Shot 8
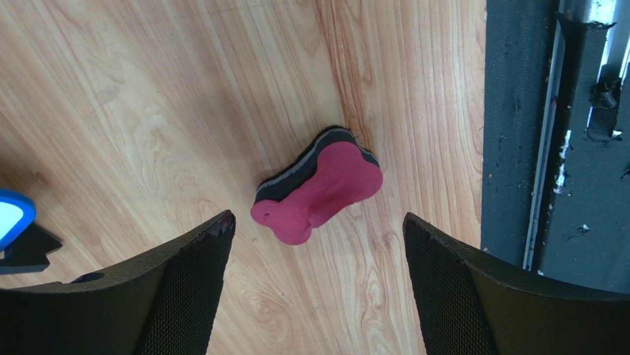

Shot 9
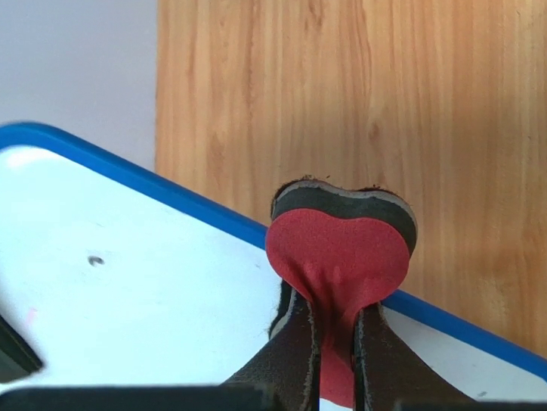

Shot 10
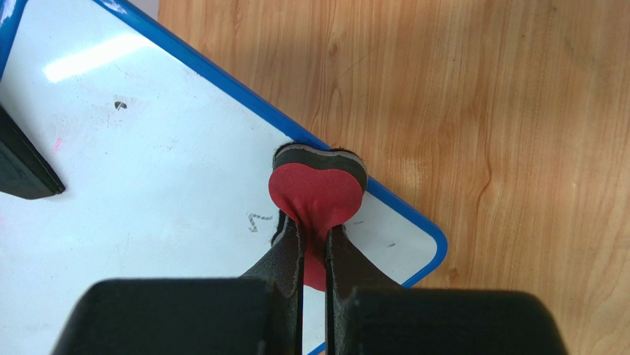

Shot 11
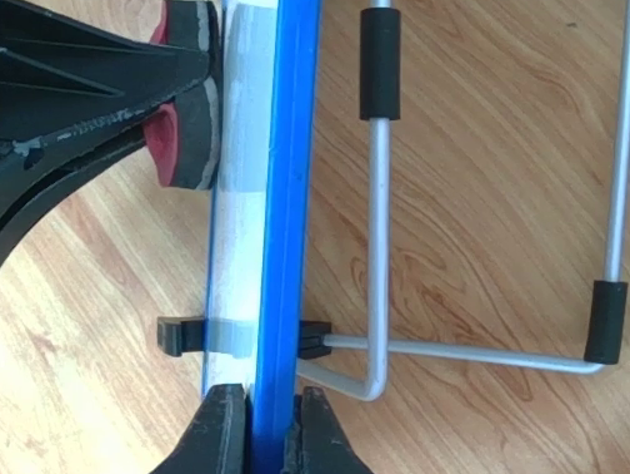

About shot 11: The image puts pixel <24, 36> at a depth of 28.4 cm.
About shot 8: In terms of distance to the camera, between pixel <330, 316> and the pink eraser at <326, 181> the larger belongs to pixel <330, 316>.
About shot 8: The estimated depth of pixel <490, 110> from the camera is 15.9 cm.
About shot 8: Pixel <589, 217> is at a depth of 18.7 cm.
